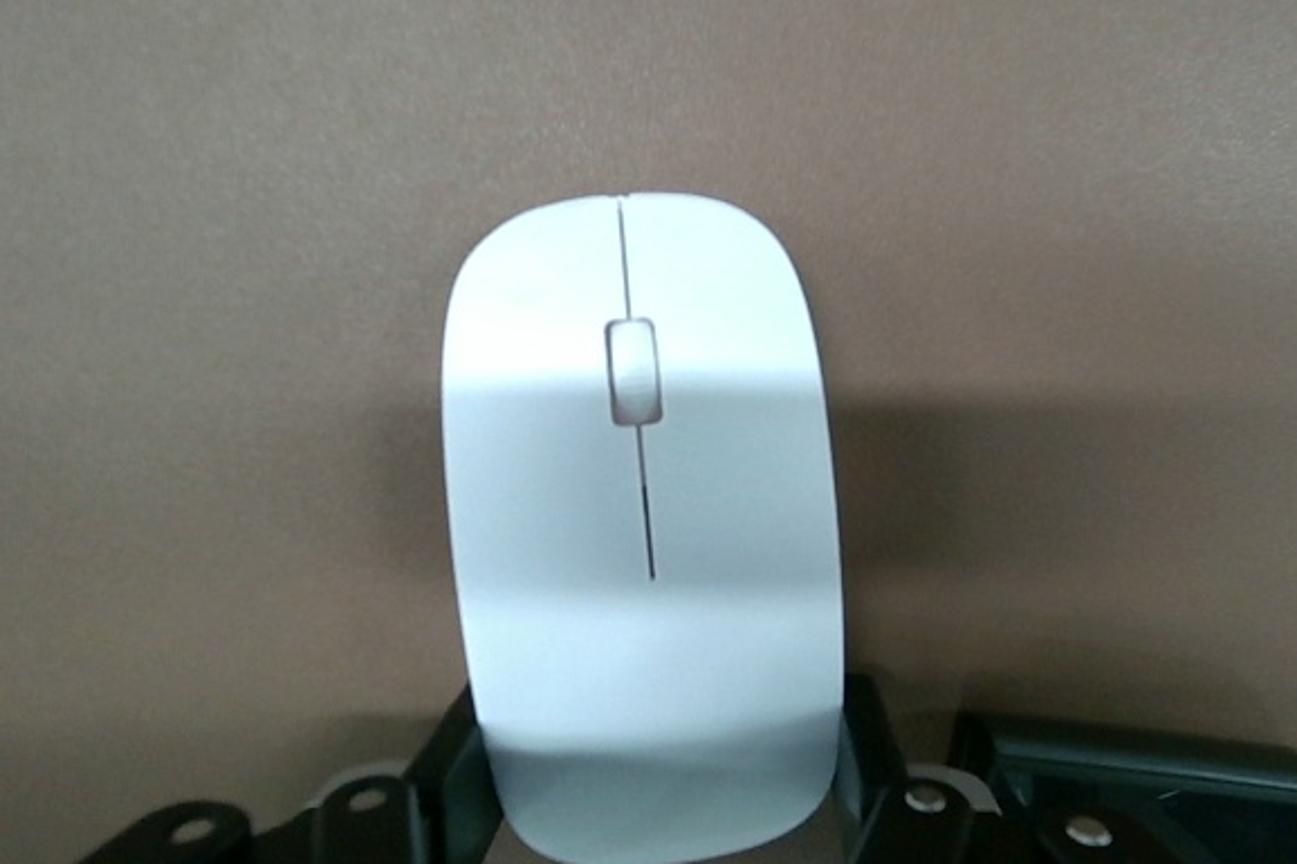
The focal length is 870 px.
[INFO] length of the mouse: 4 inches
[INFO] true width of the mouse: 2 inches
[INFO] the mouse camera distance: 5 inches
